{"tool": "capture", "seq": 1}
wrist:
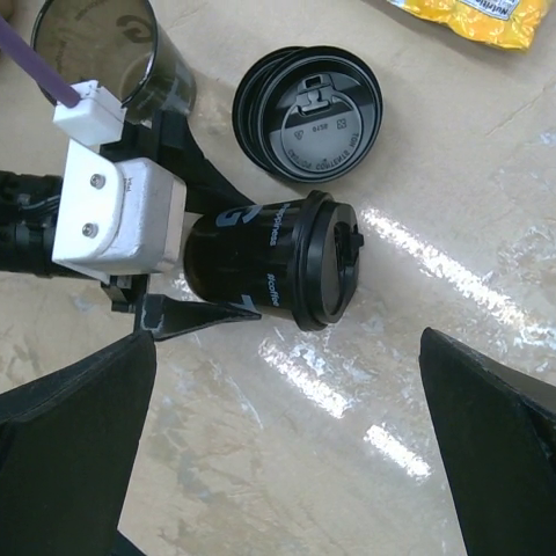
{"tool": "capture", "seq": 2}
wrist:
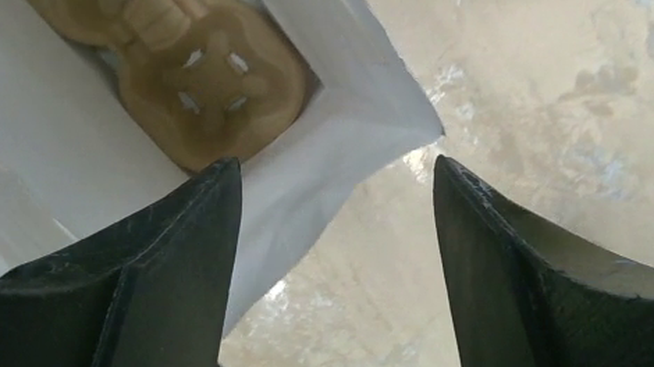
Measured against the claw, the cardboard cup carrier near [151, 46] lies left.
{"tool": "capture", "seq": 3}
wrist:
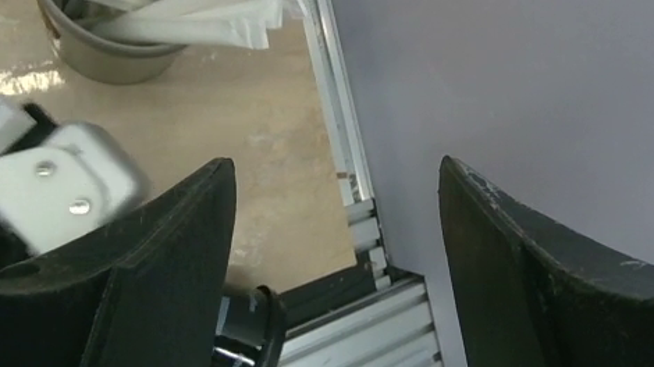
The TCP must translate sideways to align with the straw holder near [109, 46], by 12.3 centimeters to the left.
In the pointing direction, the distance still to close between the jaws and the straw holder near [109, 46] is 12.7 centimeters.
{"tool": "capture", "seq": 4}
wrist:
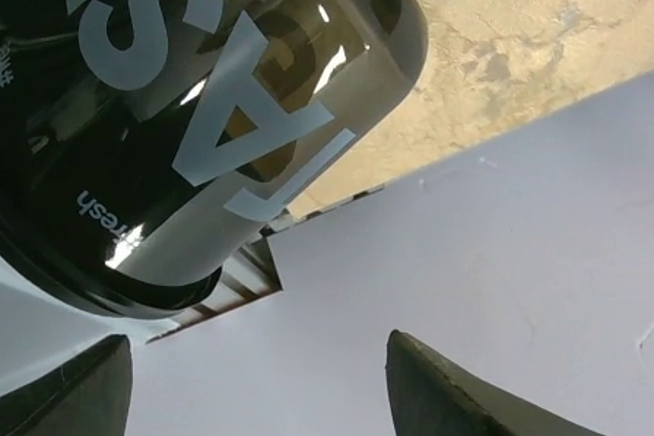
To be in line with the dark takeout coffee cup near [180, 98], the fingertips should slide 1.5 centimeters to the left.
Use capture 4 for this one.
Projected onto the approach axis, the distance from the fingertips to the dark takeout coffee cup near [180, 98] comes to 1.4 centimeters.
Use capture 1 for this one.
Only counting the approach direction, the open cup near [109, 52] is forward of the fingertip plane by 26.7 centimeters.
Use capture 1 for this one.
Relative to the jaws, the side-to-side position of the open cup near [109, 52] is 13.4 centimeters to the left.
